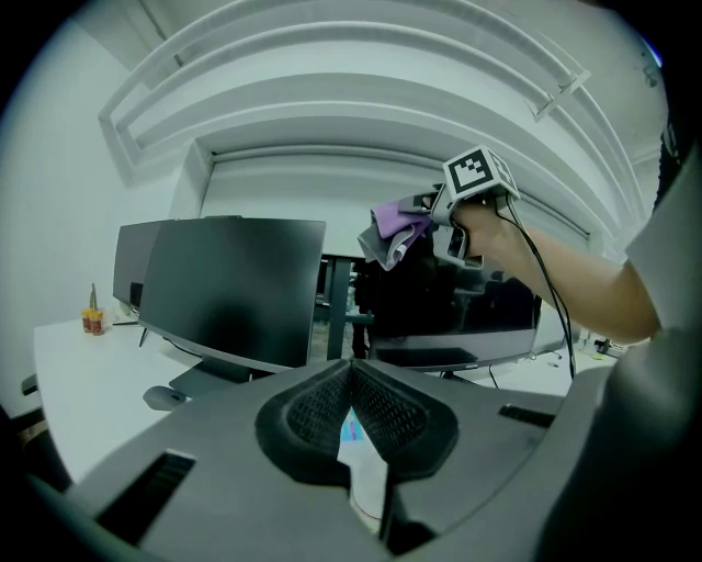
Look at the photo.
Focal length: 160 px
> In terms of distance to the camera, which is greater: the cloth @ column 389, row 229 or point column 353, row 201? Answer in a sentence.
Between the cloth @ column 389, row 229 and point column 353, row 201, the one lying at greater depth is point column 353, row 201.
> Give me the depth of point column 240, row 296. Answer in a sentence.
From the look of it, point column 240, row 296 is 31.6 cm from the camera.
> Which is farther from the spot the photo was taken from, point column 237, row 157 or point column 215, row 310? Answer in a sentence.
When point column 237, row 157 and point column 215, row 310 are compared by camera distance, the farther is point column 237, row 157.
